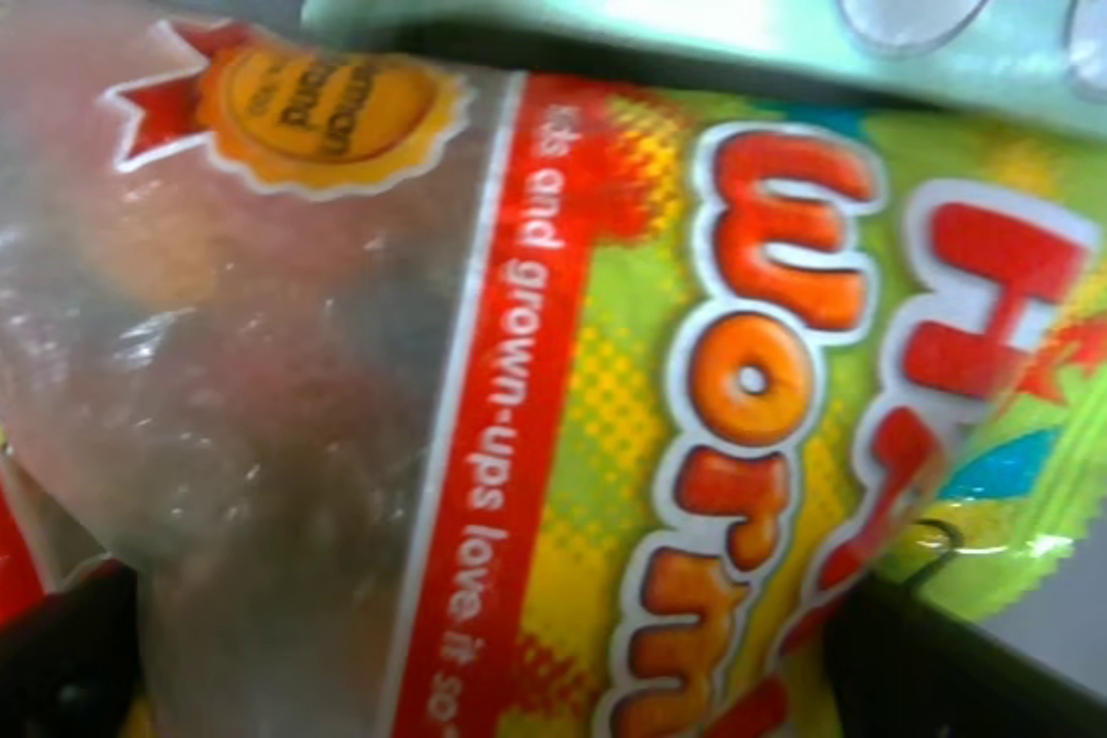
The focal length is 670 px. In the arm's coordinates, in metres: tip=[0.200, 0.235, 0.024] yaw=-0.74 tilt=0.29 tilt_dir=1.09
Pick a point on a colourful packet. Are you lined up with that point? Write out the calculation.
Colourful packet: pixel (503, 361)
Where the gripper would land: (471, 608)
Offset right in the picture ≈ 0.005 m
Offset up in the picture ≈ 0.040 m
Picture right, in the arm's axes = (cos(yaw), sin(yaw)) = (cos(-0.74), sin(-0.74)) = (0.738, -0.674)
Picture up, in the arm's axes = (-sin(yaw), cos(yaw)) = (0.674, 0.738)
Move = offset right × picture right + offset up × picture up = 0.005 × (0.738, -0.674) + 0.040 × (0.674, 0.738) = (0.031, 0.026) m
Target = tip + move = (0.200, 0.235) + (0.031, 0.026) = (0.231, 0.261) m
Distance to move = √(0.031² + 0.026²) = 0.040 m
Lined up (within 0.02 m)? 0.040 ≥ 0.02, so no
